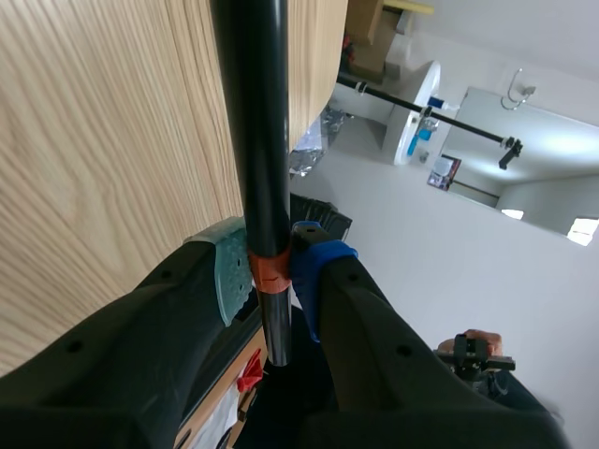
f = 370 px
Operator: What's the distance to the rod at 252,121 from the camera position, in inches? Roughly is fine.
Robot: Roughly 3 in.
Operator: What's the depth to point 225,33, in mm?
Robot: About 67 mm from the camera.
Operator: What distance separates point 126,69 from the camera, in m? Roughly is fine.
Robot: Estimated at 0.15 m.
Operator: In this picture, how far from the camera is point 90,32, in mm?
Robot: 131 mm.
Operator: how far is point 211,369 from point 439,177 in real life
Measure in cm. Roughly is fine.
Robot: About 197 cm apart.
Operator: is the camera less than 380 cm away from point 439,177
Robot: Yep
